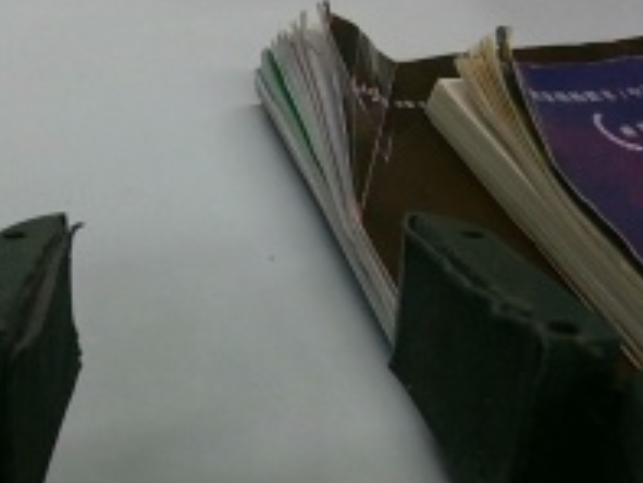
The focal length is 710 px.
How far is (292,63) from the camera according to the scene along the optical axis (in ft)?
0.562

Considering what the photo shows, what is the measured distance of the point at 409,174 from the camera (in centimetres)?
17.2

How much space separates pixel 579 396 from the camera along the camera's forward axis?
2.99 inches

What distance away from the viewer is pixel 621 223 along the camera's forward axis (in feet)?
0.528

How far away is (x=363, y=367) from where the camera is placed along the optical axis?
14.6 centimetres

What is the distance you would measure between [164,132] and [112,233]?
0.124 feet

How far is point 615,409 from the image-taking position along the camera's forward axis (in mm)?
75

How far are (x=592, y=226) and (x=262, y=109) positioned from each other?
87mm

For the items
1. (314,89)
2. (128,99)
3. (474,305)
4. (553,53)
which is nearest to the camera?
(474,305)

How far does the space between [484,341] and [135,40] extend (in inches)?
6.31

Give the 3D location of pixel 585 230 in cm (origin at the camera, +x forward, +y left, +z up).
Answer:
(15.7, -5.2, 0.3)

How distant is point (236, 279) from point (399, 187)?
0.043 meters

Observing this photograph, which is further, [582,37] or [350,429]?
[582,37]

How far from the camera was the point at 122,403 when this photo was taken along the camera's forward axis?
12.8 cm

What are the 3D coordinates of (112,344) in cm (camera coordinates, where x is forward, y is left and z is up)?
(13.6, 4.1, -2.0)

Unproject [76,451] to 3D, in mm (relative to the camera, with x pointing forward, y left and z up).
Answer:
(120, 43, -37)

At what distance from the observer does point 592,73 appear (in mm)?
201

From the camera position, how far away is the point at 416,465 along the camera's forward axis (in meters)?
0.135

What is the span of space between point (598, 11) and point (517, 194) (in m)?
0.138

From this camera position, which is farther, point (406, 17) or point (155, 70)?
point (406, 17)

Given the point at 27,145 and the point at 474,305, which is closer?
the point at 474,305

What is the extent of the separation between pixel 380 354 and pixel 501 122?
0.202 feet

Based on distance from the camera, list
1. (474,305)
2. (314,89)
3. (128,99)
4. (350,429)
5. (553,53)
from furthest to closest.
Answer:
(553,53)
(128,99)
(314,89)
(350,429)
(474,305)
